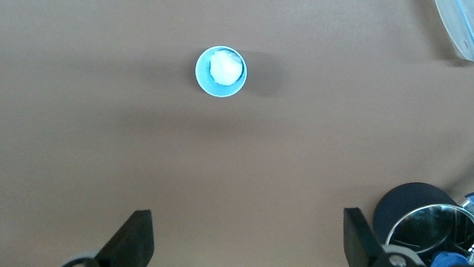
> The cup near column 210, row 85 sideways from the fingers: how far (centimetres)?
8.6 centimetres left
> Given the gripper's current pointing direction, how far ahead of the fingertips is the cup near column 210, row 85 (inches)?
About 15.2 inches
